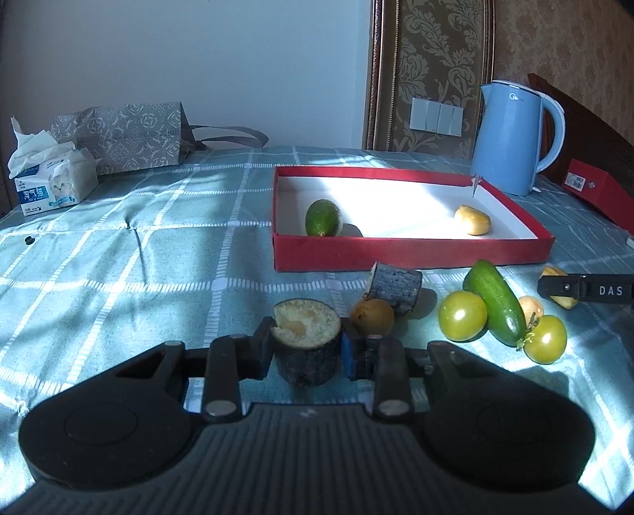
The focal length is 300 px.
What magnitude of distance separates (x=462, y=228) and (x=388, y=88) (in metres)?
0.511

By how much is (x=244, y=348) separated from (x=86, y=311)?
16.9 cm

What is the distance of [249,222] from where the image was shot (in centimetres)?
30.7

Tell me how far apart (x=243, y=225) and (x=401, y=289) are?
0.181 m

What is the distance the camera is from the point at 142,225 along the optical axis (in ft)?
0.971

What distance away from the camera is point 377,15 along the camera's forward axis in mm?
538

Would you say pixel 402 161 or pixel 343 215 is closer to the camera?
pixel 343 215

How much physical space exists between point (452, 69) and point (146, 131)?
0.779 metres

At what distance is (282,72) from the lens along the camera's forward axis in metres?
0.644

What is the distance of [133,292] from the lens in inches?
7.95

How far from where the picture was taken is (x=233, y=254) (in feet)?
0.824

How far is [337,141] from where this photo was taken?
0.746 m

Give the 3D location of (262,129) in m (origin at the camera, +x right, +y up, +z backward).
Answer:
(-0.117, 0.315, -0.715)

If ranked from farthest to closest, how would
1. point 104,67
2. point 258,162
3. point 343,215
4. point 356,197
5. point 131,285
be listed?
point 104,67
point 258,162
point 356,197
point 343,215
point 131,285

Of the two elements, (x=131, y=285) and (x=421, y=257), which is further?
(x=421, y=257)

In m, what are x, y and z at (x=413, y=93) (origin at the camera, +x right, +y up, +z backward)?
(0.280, 0.419, -0.669)

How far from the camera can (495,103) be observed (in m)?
0.460

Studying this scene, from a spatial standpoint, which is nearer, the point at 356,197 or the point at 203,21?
the point at 356,197

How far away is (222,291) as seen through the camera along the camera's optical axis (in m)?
0.209

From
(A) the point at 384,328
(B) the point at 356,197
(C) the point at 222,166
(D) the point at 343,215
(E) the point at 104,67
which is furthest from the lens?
(E) the point at 104,67

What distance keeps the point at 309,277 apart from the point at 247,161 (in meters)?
0.354

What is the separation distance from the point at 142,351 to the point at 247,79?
27.53 inches

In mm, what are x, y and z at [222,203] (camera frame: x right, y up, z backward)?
(-106, 60, -353)
